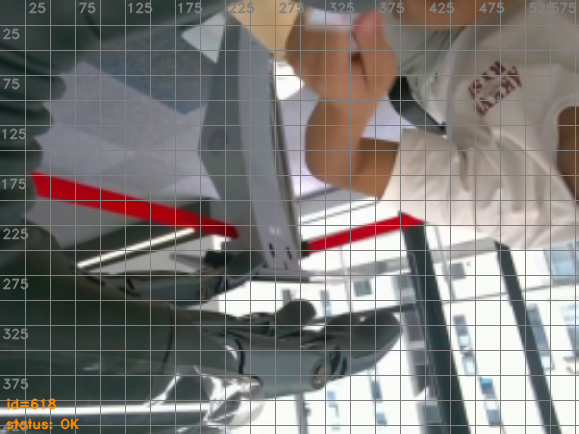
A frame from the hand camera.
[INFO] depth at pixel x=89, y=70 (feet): 5.2
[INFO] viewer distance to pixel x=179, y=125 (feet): 6.6
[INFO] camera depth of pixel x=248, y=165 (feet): 4.0
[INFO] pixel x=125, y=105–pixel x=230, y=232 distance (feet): 3.4
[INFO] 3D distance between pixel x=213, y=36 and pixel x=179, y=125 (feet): 2.2
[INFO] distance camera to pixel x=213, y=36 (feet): 4.8
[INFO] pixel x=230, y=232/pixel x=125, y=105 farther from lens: pixel x=125, y=105
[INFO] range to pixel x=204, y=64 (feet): 5.4
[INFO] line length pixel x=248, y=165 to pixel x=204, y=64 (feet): 2.2
